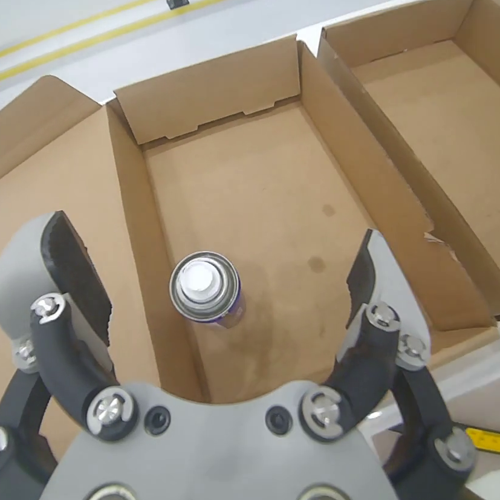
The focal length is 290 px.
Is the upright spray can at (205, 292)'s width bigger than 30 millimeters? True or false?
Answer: true
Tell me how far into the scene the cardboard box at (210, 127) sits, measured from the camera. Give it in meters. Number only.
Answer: 0.346
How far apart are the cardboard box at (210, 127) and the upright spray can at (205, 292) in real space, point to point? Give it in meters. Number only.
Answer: 0.236
